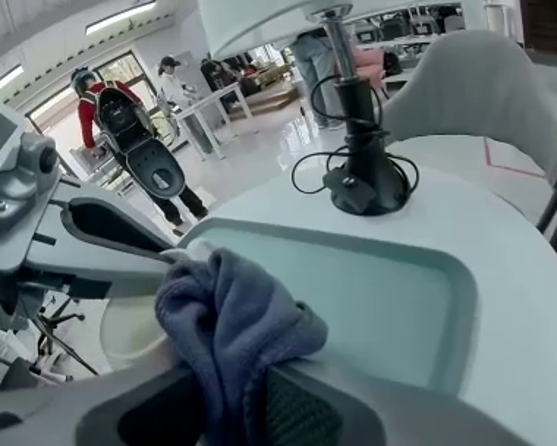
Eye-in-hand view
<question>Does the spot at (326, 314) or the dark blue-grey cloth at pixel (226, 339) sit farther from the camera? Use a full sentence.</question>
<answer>Of the spot at (326, 314) and the dark blue-grey cloth at pixel (226, 339), the one sitting further away is the spot at (326, 314).</answer>
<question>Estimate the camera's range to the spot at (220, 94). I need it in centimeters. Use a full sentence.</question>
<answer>The spot at (220, 94) appears at a camera distance of 251.3 cm.</answer>
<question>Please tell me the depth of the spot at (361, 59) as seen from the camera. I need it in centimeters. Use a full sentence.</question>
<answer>Relative to the camera, the spot at (361, 59) sits at a depth of 196.1 cm.</answer>
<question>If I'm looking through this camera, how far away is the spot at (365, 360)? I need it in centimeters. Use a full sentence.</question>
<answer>From the lens, the spot at (365, 360) is about 13.7 cm away.</answer>
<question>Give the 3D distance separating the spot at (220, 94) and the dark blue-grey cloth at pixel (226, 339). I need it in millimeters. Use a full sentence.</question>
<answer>The straight-line distance between the spot at (220, 94) and the dark blue-grey cloth at pixel (226, 339) is 3009 mm.</answer>
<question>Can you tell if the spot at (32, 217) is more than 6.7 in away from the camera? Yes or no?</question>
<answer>No.</answer>
